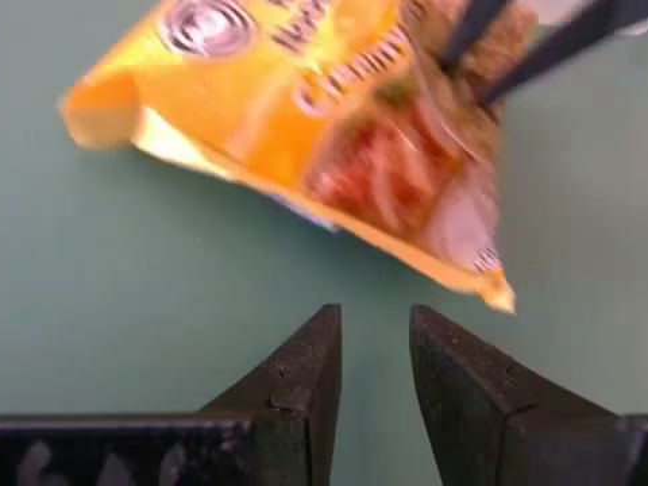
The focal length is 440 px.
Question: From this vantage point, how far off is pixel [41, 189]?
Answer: 107 mm

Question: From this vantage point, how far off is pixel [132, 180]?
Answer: 117 mm

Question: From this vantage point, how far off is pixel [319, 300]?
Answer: 121 mm

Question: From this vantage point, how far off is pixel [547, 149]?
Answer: 192 mm

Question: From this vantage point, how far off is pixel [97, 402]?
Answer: 93 mm

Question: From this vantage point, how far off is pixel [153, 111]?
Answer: 102 mm

